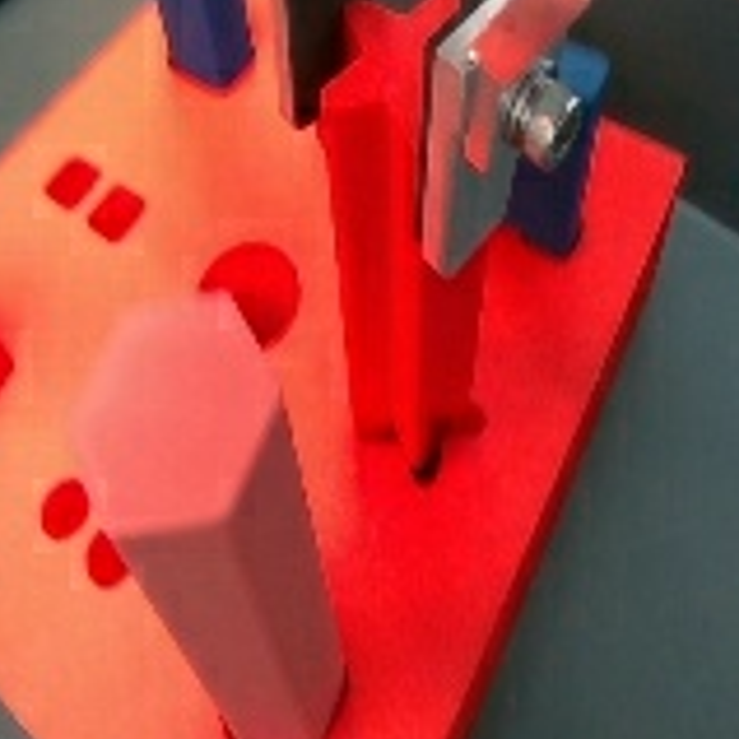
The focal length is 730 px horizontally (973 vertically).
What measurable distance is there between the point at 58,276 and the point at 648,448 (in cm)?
21.8

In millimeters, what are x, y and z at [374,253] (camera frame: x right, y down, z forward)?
(1, -20, 168)

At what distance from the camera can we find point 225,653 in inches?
5.20

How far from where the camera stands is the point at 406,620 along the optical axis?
0.197 m

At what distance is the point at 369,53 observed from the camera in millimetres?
140

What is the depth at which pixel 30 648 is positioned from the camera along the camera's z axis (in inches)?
7.84

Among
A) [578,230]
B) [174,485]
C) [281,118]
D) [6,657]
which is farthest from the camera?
[281,118]

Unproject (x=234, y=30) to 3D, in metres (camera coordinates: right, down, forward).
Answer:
(-0.054, -0.101, 0.280)

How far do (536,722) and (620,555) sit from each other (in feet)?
0.171

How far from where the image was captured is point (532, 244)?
0.246 metres

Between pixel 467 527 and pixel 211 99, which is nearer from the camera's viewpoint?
pixel 467 527

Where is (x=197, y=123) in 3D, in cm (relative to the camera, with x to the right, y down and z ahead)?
(-6.9, -7.4, 28.4)

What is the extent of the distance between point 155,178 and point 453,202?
17.5 cm

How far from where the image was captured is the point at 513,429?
21.7cm

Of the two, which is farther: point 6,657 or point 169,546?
point 6,657

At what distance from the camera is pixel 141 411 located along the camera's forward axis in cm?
10.7

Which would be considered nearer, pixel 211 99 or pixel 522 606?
pixel 522 606

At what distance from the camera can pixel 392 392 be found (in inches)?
7.97

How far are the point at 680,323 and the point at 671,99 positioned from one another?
2.77 inches

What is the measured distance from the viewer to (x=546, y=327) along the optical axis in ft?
0.759

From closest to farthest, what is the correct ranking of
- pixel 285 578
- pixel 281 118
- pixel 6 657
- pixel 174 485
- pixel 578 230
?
pixel 174 485 < pixel 285 578 < pixel 6 657 < pixel 578 230 < pixel 281 118

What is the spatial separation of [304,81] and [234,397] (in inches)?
2.49
